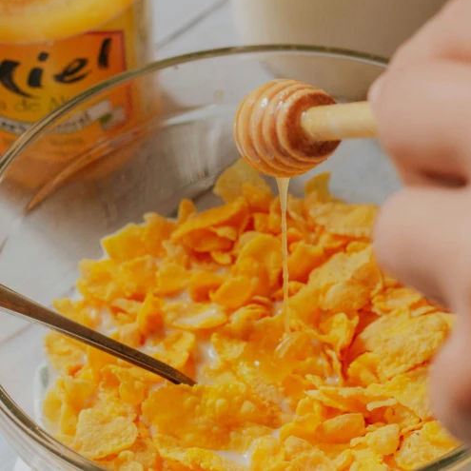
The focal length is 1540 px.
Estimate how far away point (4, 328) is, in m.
0.51
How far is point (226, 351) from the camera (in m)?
0.51
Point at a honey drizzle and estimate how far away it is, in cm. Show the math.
Location: (284, 248)
Endpoints: (282, 178), (285, 332)
Size in pixels = sqrt((285 - 282)^2 + (332 - 178)^2) = 154 px
True size ≈ 4.9 cm
Depth = focal length * true size / size in pixels = 1540 * 4.9 / 154 = 49.0 cm
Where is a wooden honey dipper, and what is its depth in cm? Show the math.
Location: (296, 127)
Endpoints: (234, 133), (373, 118)
Size in pixels = sqrt((373 - 234)^2 + (133 - 118)^2) = 140 px
True size ≈ 3.7 cm
Depth = focal length * true size / size in pixels = 1540 * 3.7 / 140 = 40.7 cm
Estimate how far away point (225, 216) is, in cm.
55.4
